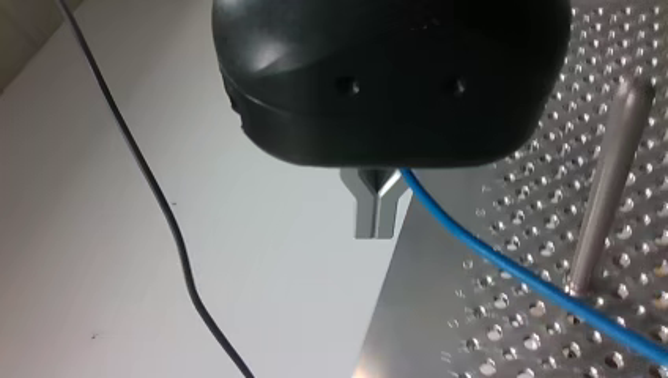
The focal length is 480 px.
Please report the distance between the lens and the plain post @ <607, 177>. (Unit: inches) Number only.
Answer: 7
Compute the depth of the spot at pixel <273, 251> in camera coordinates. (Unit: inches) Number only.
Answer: 14
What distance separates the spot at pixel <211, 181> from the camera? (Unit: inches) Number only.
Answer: 16
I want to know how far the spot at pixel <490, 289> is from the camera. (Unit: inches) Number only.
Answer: 11
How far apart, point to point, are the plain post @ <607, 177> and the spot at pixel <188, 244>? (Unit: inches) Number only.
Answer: 12
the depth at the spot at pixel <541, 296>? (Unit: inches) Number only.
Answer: 11
